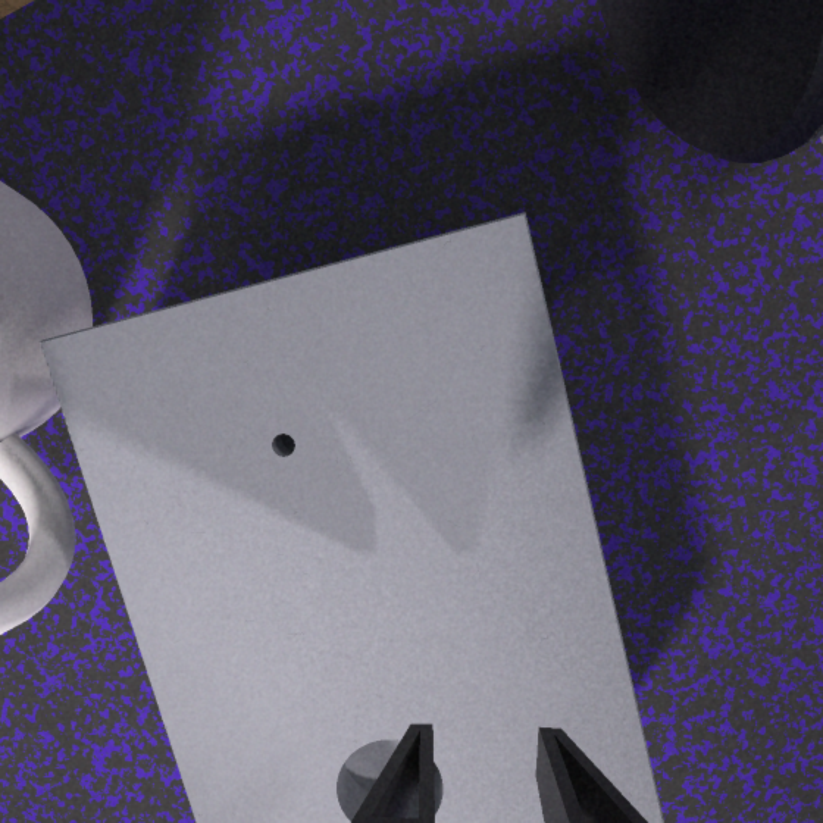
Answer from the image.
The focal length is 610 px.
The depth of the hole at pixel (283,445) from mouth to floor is 9 millimeters.
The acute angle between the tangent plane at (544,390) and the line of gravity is 90°.
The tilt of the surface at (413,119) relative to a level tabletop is 0°.
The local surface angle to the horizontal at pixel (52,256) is 83°.
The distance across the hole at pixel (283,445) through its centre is 5 millimeters.
